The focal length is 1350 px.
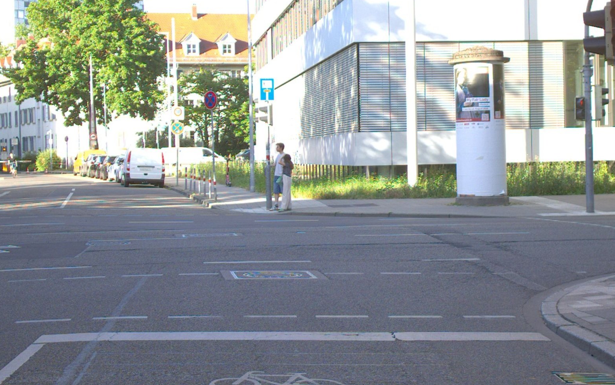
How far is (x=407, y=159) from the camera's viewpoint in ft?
154

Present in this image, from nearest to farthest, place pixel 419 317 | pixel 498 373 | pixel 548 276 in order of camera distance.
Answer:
pixel 498 373 < pixel 419 317 < pixel 548 276

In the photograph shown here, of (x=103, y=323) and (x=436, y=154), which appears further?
(x=436, y=154)

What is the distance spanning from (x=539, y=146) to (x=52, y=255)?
29542 mm

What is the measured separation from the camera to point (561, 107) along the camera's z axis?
157 feet

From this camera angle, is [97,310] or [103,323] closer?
[103,323]

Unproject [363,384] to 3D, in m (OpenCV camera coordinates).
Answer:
(0.38, 1.30, 9.28)

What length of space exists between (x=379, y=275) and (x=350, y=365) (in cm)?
684

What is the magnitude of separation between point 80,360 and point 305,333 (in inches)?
90.6

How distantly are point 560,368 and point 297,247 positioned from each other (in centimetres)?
1145

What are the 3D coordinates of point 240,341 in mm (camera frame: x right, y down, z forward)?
(-554, 1229, 11241)

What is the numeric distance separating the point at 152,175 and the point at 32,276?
45.6 metres

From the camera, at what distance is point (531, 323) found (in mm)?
12573

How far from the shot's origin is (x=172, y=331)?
11743mm

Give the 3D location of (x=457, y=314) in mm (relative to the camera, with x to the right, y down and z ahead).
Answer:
(1473, 1183, 13265)

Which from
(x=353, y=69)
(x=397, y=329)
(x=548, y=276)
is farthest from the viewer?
(x=353, y=69)

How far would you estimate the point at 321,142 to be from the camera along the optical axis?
2413 inches

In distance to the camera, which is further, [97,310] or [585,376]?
[97,310]

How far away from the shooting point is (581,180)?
40270 millimetres

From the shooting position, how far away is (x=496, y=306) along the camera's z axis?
13.9 metres

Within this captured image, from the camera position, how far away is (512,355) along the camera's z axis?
10.7 meters

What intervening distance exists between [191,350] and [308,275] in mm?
6077

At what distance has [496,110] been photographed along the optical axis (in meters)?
36.1
